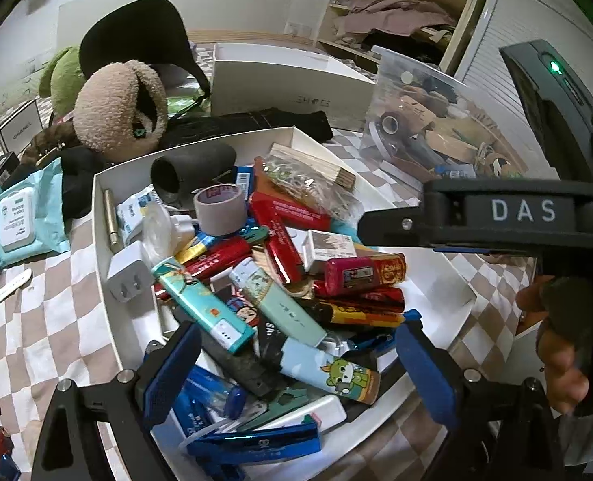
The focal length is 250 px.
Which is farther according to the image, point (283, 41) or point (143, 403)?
point (283, 41)

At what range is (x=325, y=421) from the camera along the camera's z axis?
12.8 cm

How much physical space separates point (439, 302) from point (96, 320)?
32.7 cm

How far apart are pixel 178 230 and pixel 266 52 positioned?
22.03 inches

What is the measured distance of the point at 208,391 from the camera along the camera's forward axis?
0.396ft

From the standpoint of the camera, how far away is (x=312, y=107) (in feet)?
1.375

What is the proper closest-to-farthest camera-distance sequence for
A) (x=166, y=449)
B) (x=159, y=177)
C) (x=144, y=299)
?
(x=166, y=449)
(x=144, y=299)
(x=159, y=177)

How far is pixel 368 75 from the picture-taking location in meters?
0.873

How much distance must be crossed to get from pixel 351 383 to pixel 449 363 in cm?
8.3

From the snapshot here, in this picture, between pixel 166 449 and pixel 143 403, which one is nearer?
pixel 143 403

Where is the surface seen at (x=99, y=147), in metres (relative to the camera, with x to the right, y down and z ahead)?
(-0.246, -0.121, 0.225)

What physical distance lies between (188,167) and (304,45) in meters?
1.428

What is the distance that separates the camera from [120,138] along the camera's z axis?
0.770 feet

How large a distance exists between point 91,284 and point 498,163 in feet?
1.649

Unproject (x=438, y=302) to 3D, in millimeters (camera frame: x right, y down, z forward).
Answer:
(150, 63, 226)

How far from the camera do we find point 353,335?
0.613 feet

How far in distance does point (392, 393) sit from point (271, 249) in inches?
5.57

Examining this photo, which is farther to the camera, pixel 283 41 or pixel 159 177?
pixel 283 41

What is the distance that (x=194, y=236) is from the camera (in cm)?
20.9

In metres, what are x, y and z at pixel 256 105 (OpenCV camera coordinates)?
(-0.070, -0.235, 0.385)

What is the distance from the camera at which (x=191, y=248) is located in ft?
0.650

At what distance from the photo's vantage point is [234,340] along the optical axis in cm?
13.3

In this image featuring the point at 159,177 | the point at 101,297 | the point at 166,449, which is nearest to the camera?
the point at 166,449
